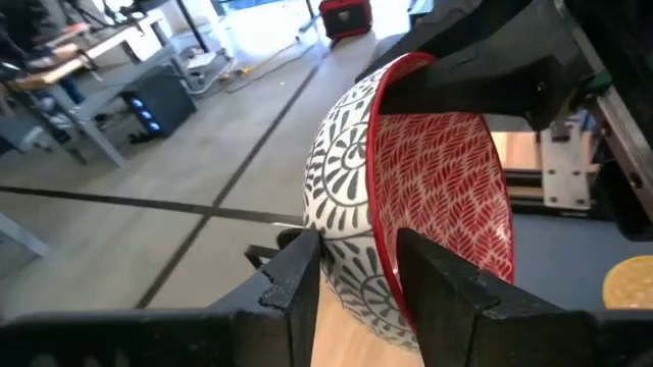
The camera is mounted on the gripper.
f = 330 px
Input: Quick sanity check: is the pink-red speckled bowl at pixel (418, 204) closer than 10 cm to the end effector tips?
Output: yes
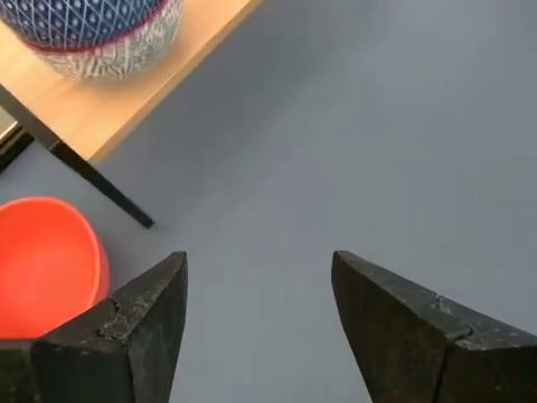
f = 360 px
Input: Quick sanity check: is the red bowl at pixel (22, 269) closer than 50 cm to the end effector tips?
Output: yes
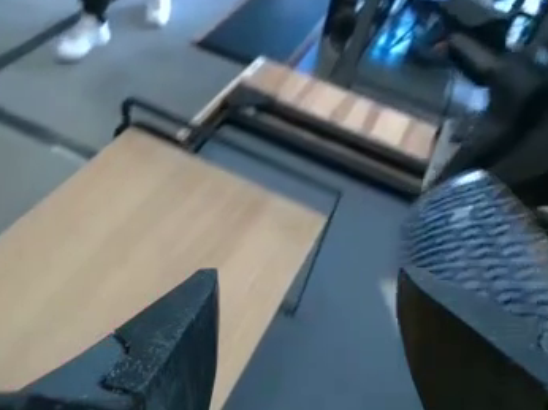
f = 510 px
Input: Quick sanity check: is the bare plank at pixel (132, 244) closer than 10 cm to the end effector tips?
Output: no
